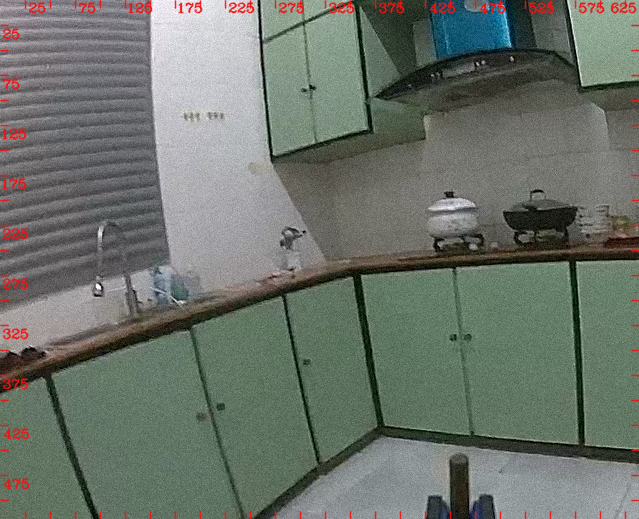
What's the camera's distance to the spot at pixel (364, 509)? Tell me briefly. Around 5.6 ft.
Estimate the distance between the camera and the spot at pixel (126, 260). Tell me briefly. Maybe 6.5 ft.
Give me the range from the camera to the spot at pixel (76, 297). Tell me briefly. Depth: 6.4 ft.
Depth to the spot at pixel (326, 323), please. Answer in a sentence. It's roughly 7.1 ft from the lens.
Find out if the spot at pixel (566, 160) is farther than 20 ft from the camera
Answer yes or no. No.
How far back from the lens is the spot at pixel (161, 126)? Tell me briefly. Close to 7.5 ft.
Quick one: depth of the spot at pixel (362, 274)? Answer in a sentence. It's roughly 7.6 ft from the lens.
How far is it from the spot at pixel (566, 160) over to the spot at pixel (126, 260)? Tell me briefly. Roughly 6.1 ft in a straight line.
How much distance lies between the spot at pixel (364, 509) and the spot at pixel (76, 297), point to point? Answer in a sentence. It's about 4.5 ft.
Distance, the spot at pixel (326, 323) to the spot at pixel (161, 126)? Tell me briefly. 3.8 ft
